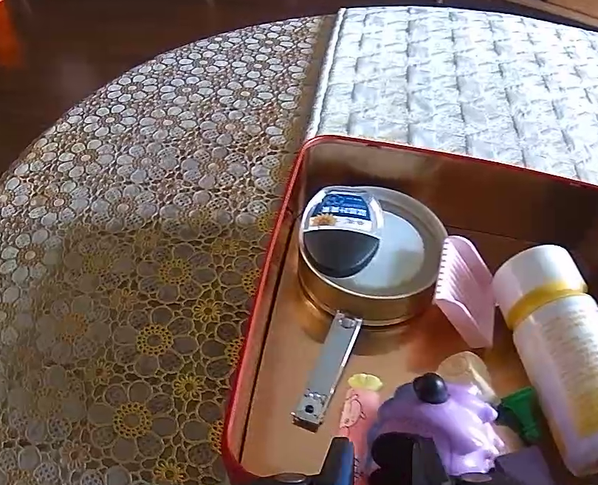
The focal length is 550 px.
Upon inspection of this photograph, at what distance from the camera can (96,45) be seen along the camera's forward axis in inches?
59.28

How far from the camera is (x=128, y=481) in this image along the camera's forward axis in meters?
0.226

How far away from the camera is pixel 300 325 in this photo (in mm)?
273

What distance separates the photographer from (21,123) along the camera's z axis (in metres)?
1.260

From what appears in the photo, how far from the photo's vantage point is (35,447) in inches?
9.25

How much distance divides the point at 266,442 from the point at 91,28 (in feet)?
5.558

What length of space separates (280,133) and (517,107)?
0.202 m

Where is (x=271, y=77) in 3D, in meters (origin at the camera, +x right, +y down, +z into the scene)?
(-0.026, -0.139, 0.452)

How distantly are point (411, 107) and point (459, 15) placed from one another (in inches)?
8.15

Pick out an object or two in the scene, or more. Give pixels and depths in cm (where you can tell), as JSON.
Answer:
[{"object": "black-and-white case", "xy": [342, 231], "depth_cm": 26.3}, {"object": "counter", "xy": [94, 286], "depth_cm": 30.1}, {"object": "red tin", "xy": [272, 301]}]

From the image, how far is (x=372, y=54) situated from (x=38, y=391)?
38.1 cm

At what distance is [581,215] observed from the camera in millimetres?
284

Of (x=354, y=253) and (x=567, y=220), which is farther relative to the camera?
(x=567, y=220)

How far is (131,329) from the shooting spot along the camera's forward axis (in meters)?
0.282

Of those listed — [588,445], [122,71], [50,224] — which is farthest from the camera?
[122,71]

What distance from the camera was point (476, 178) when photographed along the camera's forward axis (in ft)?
0.936

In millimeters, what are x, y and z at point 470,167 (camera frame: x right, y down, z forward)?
(89, -41, 280)

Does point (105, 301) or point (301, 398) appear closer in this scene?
point (301, 398)
